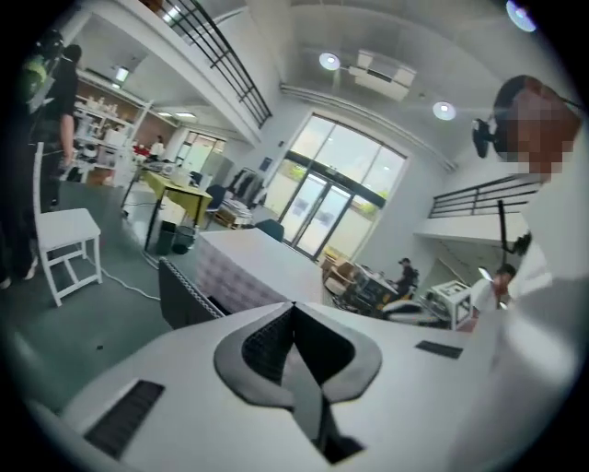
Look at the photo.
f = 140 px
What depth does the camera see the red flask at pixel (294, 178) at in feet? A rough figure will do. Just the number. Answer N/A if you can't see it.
N/A
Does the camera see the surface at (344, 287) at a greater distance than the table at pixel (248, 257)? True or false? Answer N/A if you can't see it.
true
